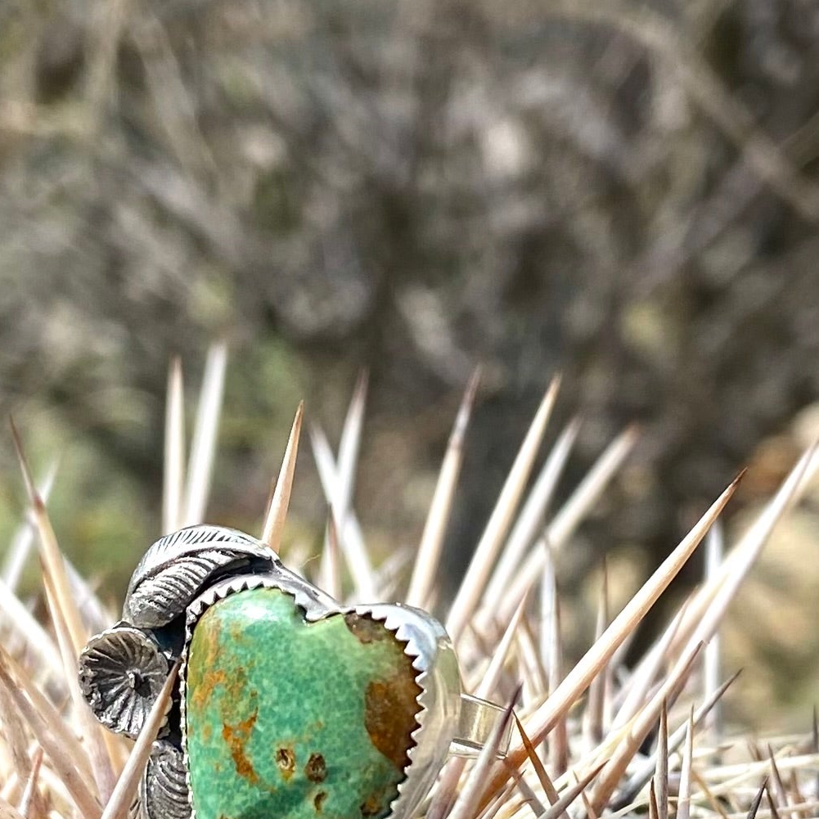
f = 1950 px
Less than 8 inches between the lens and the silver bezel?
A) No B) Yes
B
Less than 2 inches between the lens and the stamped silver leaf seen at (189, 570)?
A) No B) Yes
A
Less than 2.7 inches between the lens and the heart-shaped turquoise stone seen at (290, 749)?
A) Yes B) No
B
